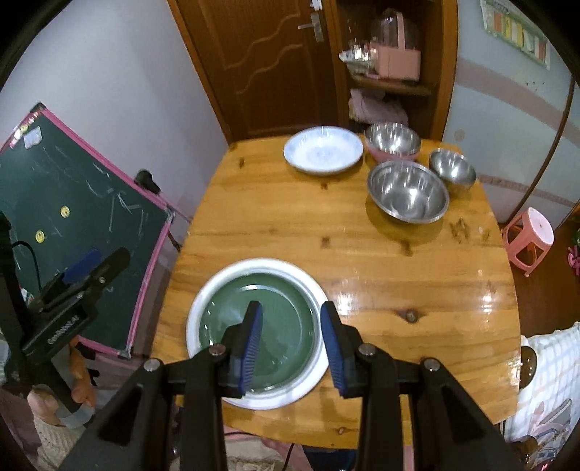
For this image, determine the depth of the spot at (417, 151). 36.1 cm
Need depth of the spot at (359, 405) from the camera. 23.3 cm
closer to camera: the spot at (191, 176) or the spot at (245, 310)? the spot at (245, 310)
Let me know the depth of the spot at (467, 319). 25.1 cm
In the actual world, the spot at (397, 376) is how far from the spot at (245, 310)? 28.5 cm
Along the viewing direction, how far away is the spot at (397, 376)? 6.1 cm
